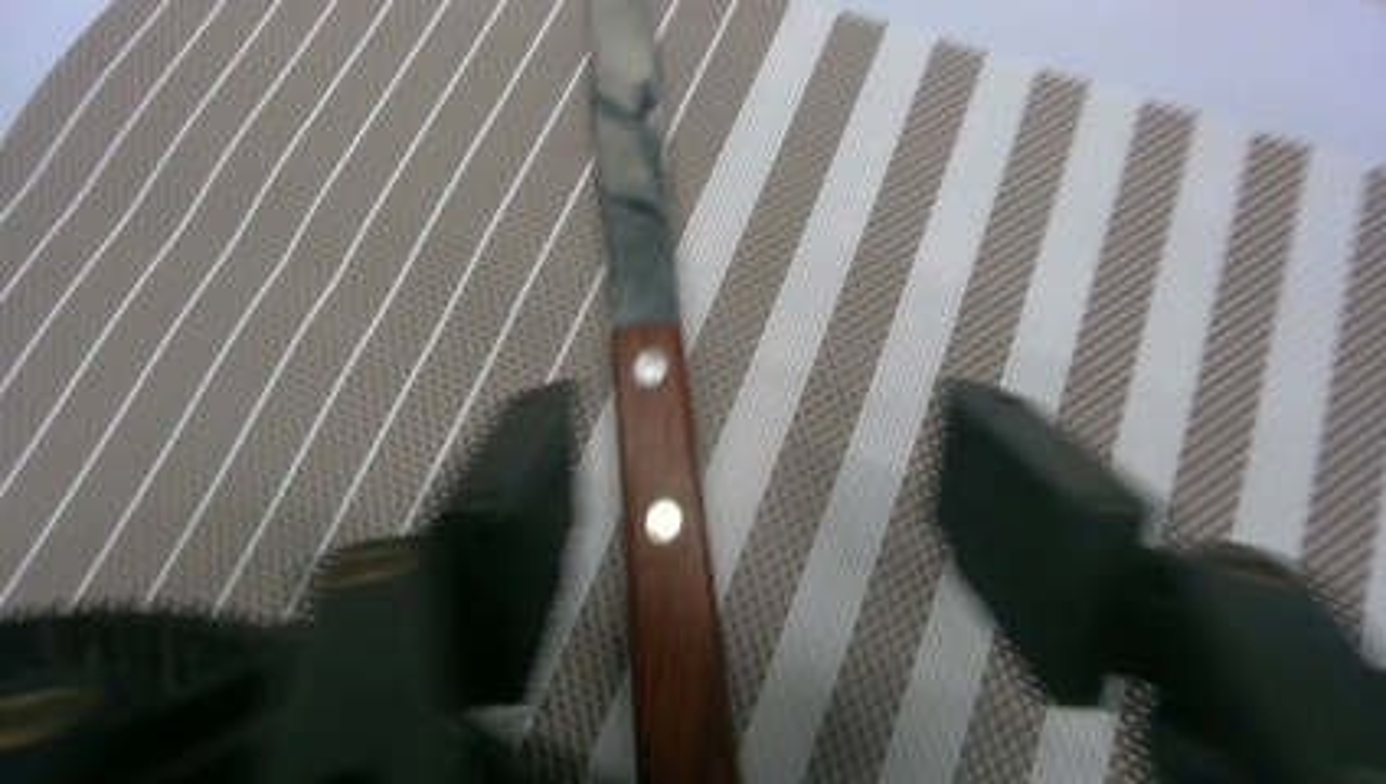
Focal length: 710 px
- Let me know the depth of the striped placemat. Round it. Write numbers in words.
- fifteen centimetres
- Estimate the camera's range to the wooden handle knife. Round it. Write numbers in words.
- eleven centimetres
